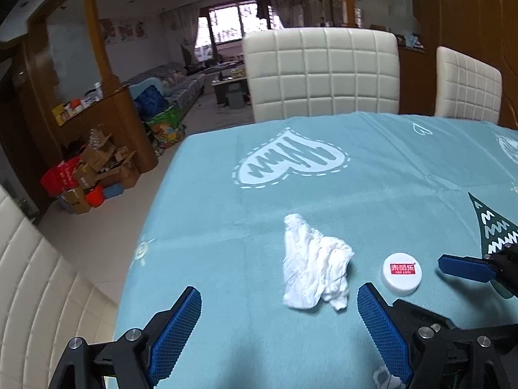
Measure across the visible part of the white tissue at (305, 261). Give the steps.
Physical size ~ 5.1 cm
Opposite edges: (283, 261), (347, 263)
Size in pixels = sqrt((347 - 283)**2 + (263 - 261)**2) = 64 px
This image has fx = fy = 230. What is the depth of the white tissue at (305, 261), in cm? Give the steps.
Depth = focal length * physical size / size in pixels = 230 * 5.1 / 64 = 18.3 cm
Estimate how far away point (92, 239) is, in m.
1.385
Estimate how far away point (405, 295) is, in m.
0.169
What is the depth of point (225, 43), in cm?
404.5
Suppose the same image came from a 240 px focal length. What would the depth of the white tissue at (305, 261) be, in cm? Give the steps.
Depth = focal length * physical size / size in pixels = 240 * 5.1 / 64 = 19.1 cm
